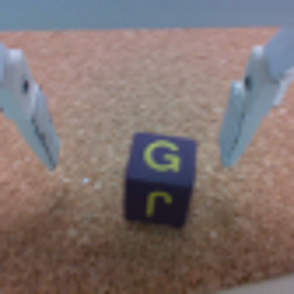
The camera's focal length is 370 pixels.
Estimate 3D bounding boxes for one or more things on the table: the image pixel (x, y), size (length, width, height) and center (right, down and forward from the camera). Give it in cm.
1. dark purple cube: [159, 169], [3.4, 3.3, 3.7], [0.7, 1.9, 19.8] cm

